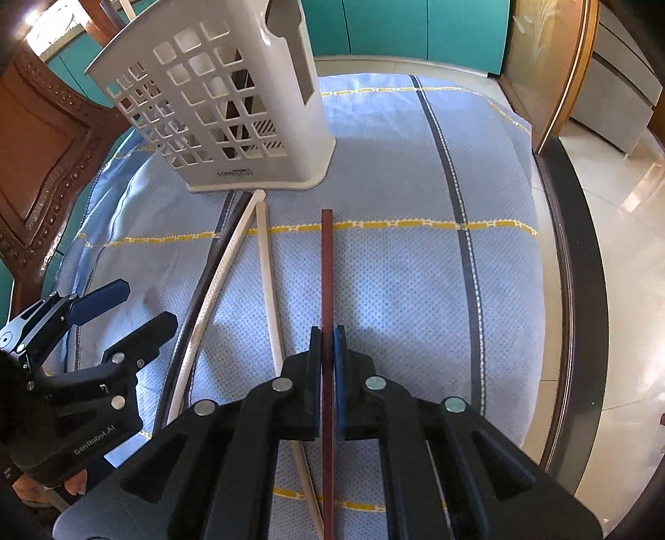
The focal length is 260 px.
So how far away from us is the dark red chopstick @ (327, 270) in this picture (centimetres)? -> 14.1 cm
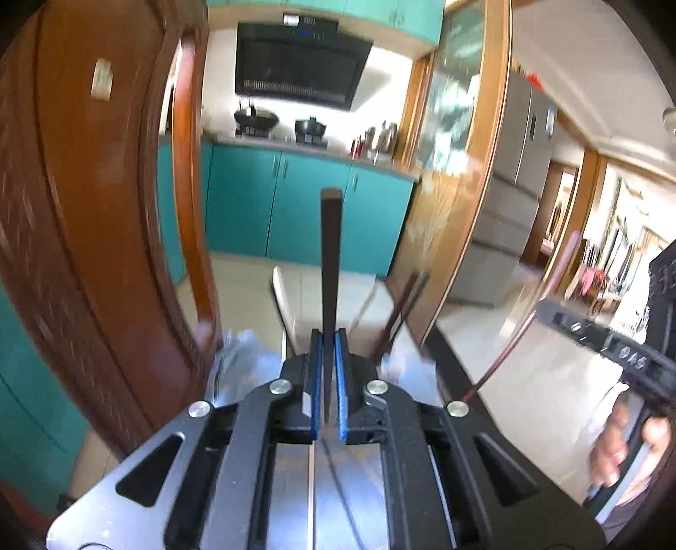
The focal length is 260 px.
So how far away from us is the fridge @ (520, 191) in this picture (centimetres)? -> 140.0 cm
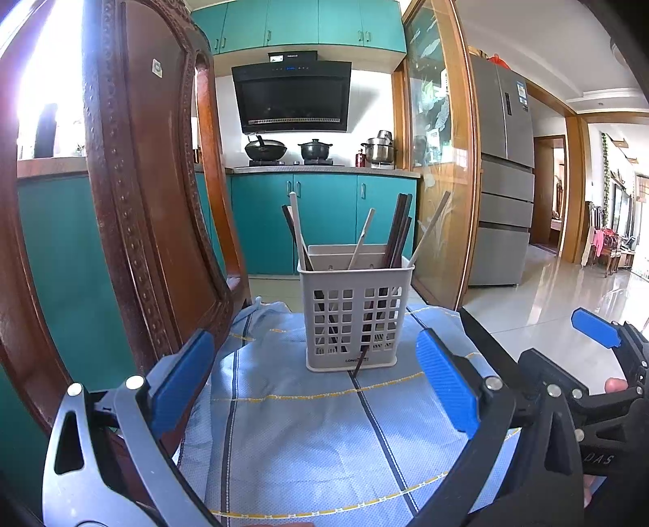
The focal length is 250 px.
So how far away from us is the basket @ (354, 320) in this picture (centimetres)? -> 31.2 cm
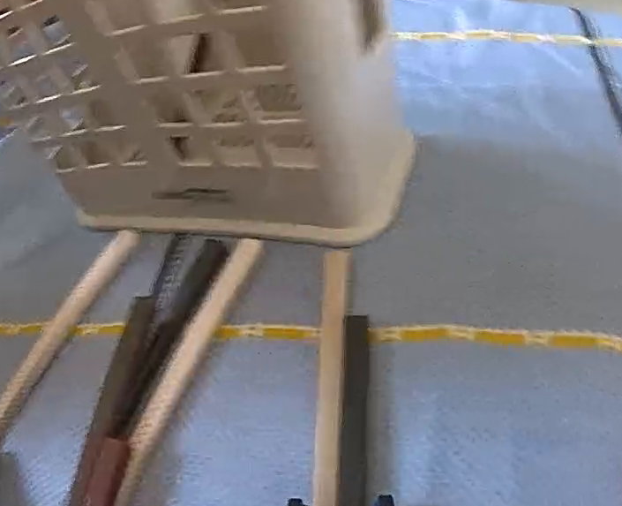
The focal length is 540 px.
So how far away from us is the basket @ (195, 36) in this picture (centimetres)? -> 13.6 cm
